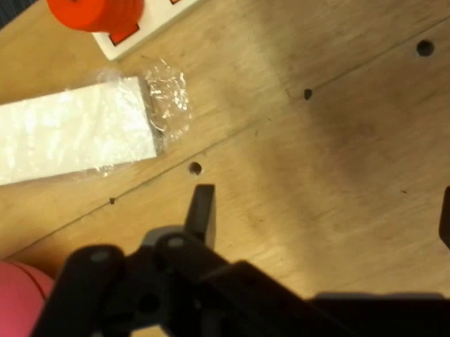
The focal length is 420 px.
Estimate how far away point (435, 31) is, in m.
0.23
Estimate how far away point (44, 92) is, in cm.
29.8
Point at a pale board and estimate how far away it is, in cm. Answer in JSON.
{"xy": [79, 129], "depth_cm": 27.7}
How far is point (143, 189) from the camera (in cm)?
29.5
